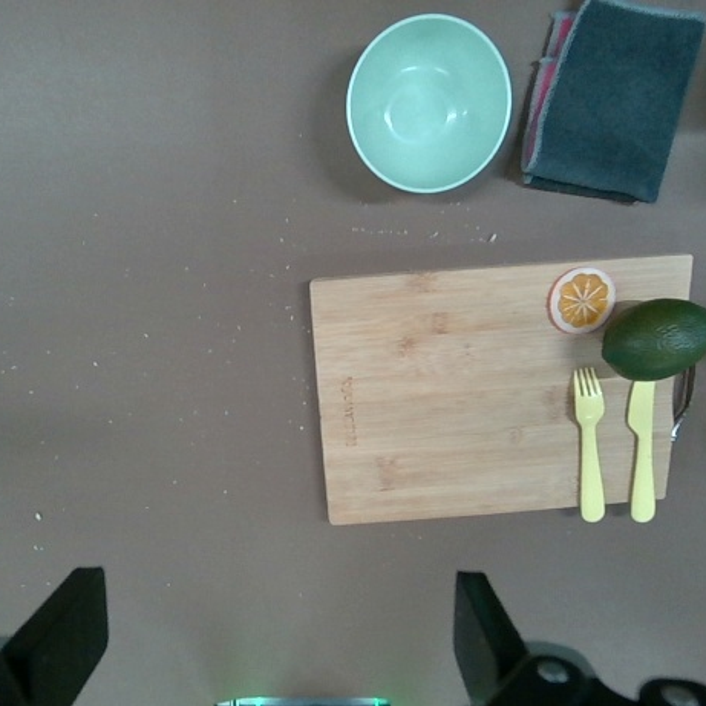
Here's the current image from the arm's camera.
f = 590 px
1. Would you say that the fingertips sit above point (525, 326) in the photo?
no
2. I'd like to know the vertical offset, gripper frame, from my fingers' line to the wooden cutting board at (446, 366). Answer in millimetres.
20 millimetres up
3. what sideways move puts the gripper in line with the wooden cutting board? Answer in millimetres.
122 millimetres right
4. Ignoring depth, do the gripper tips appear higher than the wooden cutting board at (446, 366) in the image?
no
